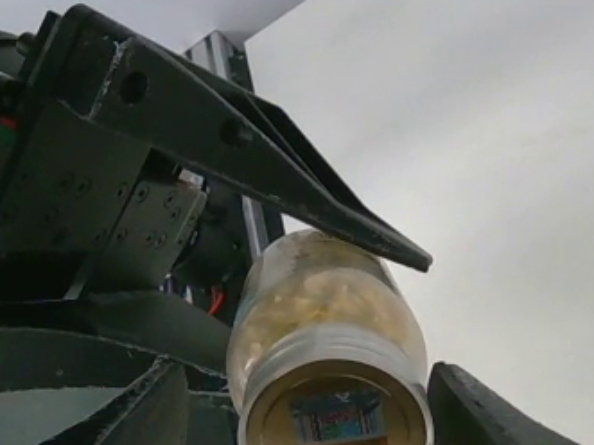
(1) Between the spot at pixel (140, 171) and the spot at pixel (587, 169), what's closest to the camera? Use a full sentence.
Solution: Of the spot at pixel (140, 171) and the spot at pixel (587, 169), nearest the camera position is the spot at pixel (140, 171).
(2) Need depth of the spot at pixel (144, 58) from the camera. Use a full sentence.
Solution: From the look of it, the spot at pixel (144, 58) is 0.163 m from the camera.
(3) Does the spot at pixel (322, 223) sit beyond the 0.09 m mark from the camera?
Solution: Yep.
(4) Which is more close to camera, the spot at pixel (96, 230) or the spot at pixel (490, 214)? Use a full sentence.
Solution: The spot at pixel (96, 230) and the spot at pixel (490, 214) differ in depth, and the closer of them is the spot at pixel (96, 230).
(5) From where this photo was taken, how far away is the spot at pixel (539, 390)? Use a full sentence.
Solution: The distance from the camera to the spot at pixel (539, 390) is 0.476 m.
